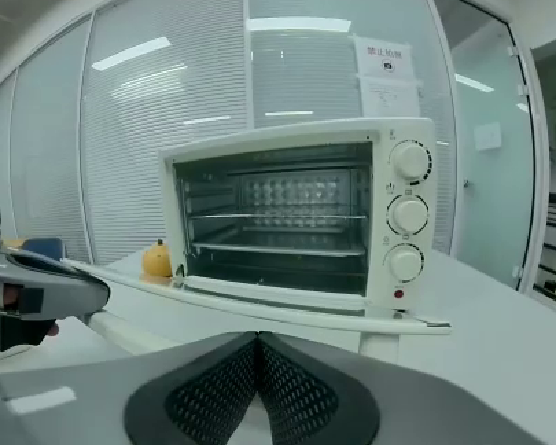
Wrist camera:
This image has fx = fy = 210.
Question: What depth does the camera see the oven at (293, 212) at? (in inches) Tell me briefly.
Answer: Looks like 20.5 inches.

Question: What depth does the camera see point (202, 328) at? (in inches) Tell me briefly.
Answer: Looks like 10.0 inches.

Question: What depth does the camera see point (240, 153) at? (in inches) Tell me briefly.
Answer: Looks like 11.4 inches.

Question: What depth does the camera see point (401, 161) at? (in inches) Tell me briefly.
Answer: Looks like 8.5 inches.

